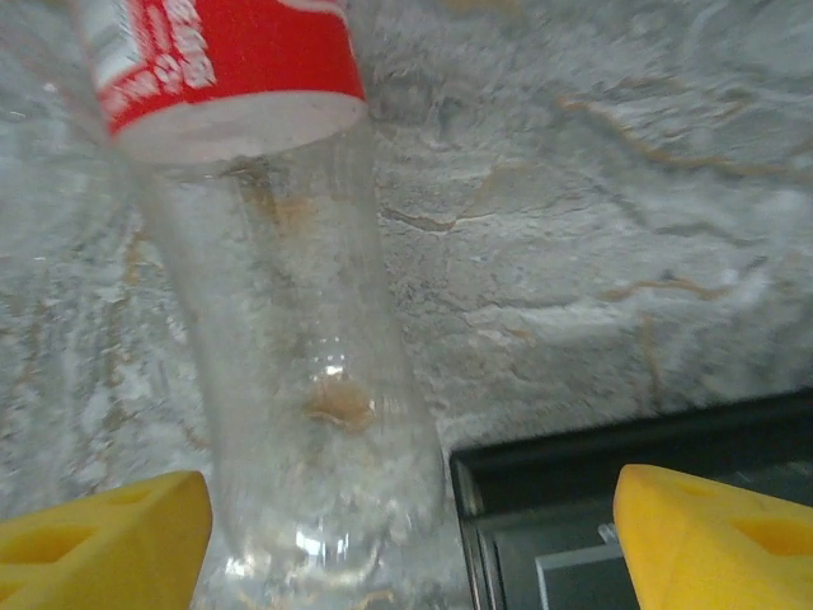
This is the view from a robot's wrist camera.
Question: To centre the labelled bottle at 233,98 by trimming the frame, which side should I trim, right or left?
Answer: right

Question: If the camera turned toward the black chessboard at 531,498 and badly overshot, from which edge of the view would the black chessboard at 531,498 leave, left or right?
Answer: left

